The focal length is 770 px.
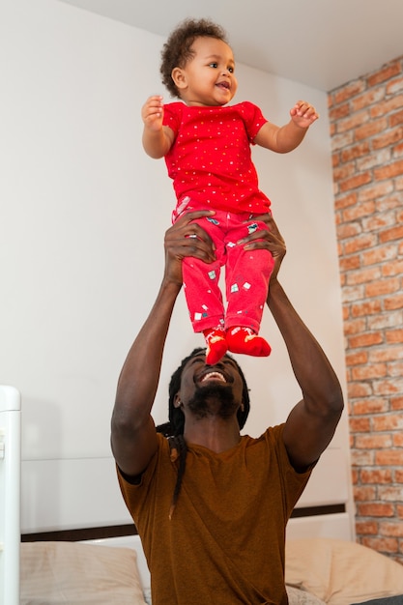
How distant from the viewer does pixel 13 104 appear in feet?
9.48

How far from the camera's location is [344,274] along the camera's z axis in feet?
12.4

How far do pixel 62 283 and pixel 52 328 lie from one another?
178 mm

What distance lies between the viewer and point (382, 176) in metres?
3.59

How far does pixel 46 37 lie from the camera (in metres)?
3.03

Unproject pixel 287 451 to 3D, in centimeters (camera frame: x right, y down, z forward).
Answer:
(23, 40, 205)

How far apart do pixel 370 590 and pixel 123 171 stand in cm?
188

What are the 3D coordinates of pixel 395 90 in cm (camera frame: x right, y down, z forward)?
(91, -99, 357)

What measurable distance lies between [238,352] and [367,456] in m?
2.06

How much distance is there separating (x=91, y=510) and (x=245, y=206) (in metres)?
1.40

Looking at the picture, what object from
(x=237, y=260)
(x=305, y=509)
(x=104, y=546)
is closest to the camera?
(x=237, y=260)

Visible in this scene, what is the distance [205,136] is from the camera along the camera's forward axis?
1.94 metres

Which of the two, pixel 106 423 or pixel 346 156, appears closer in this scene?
pixel 106 423

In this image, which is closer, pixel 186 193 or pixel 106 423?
pixel 186 193

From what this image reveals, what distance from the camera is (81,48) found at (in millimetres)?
3117

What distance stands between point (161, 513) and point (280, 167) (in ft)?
7.09

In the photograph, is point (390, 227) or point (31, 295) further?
point (390, 227)

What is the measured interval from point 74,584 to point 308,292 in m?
1.82

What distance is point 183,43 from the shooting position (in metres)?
2.00

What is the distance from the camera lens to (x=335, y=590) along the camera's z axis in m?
2.78

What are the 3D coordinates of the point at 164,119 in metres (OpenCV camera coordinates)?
(-0.09, -0.47, 1.96)

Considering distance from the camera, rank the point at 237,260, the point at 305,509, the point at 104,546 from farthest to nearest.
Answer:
the point at 305,509 > the point at 104,546 > the point at 237,260

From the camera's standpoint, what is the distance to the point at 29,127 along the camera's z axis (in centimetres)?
291
